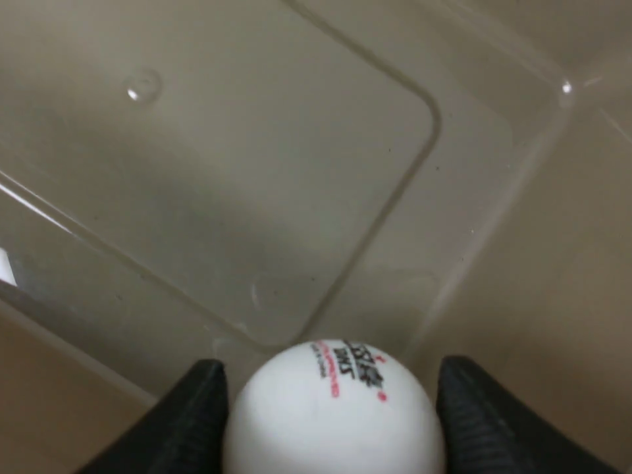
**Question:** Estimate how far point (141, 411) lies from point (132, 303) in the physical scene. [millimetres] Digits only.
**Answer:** 33

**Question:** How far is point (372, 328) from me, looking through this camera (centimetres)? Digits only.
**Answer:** 19

